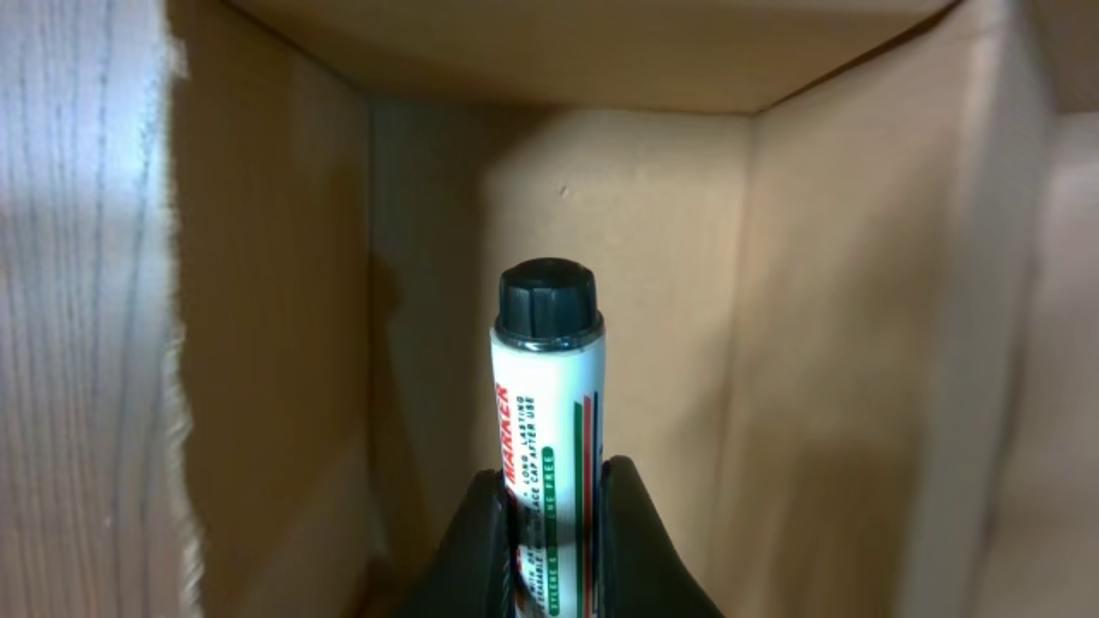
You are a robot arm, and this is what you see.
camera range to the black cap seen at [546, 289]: 3 in
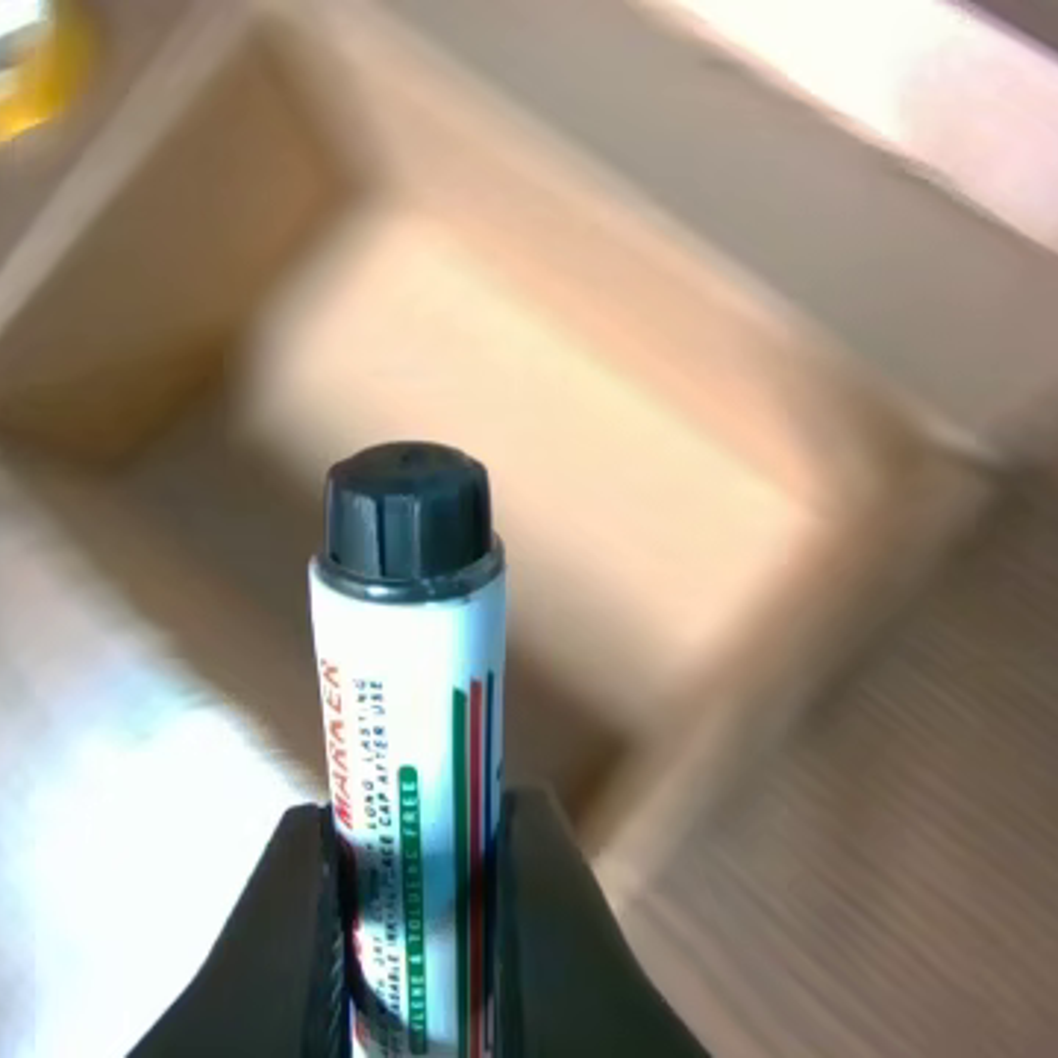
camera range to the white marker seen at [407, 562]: 3 in
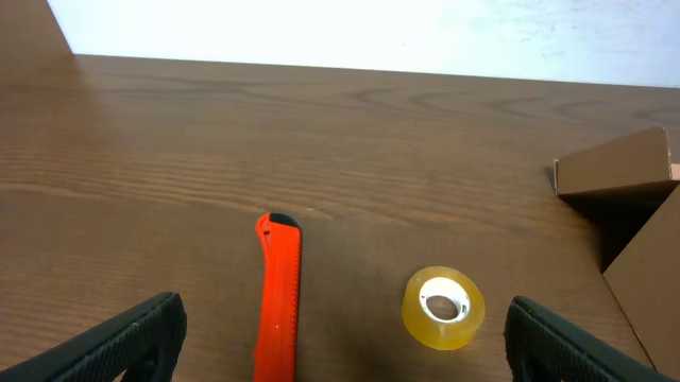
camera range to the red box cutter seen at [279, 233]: 11 in
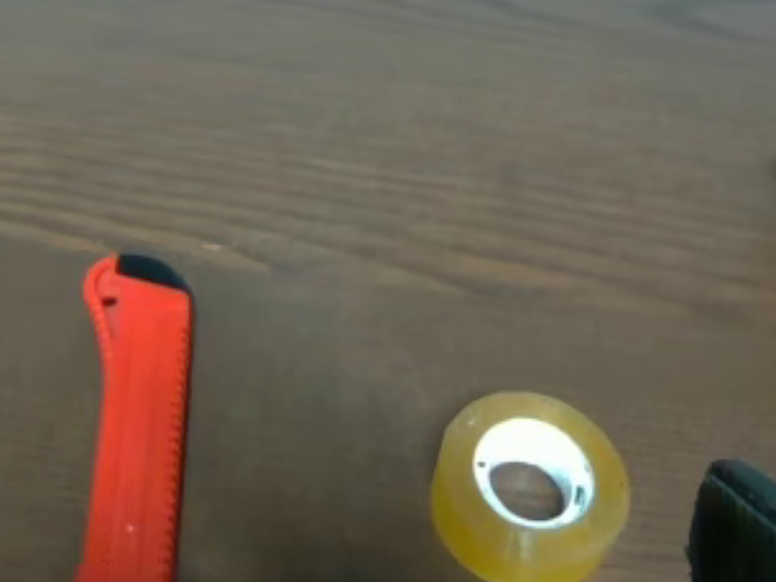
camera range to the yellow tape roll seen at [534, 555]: 9 in
